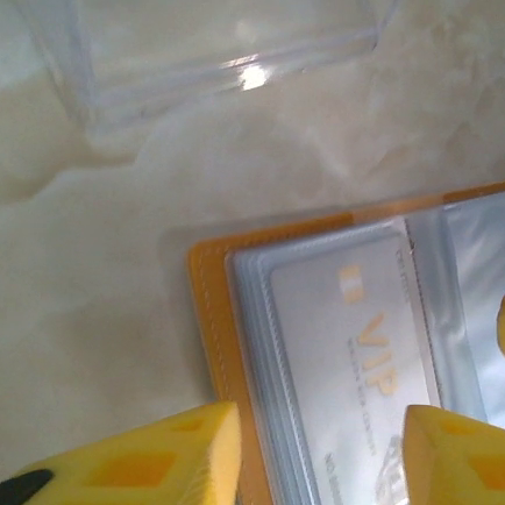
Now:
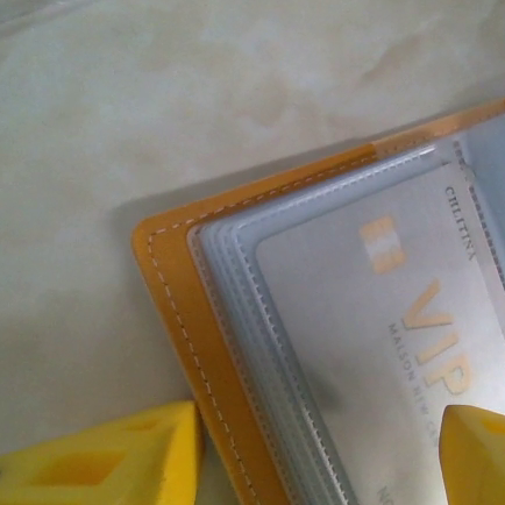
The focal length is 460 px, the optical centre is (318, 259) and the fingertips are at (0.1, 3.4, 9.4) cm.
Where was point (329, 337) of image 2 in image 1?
[309, 344]
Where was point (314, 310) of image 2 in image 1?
[302, 323]
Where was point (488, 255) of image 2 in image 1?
[418, 301]
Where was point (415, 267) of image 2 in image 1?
[370, 302]
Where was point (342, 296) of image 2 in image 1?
[321, 316]
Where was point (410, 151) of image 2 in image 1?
[376, 222]
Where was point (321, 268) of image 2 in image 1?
[310, 294]
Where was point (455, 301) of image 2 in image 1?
[392, 330]
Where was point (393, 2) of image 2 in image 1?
[394, 122]
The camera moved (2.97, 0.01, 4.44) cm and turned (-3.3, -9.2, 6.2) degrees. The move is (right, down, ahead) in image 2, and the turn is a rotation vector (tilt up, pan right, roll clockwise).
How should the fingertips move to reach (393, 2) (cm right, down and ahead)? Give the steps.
Same point in image 1: (394, 122)
Lens distortion: small
Without the rotation = (394, 122) rotated by (3.3, 9.2, -6.2) degrees = (457, 75)
Disparity in y = 75 - 2 = 73 px
Pixels from centre = 75 - 259 = -184 px
Depth = (focal length · move down - pixels from centre · move ahead) / disparity = (460 · 0.01 - (-184) · 4.44) / 73 = (4.6 - (-816.96)) / 73 = 821.56 / 73 = 11.3 cm
Right of the camera = (x - centre x) · depth / focal length = (393 - 318) · 11.3 / 460 = 1.8 cm
Down from the camera = (y - centre y) · depth / focal length = (2 - 259) · 11.3 / 460 = -6.3 cm
Offset = (right, down, depth) - fingertips = (1.8, -6.3, 11.3) - (0.1, 3.4, 9.4) = (1.7, -9.7, 1.9) cm
Between the fingers? no
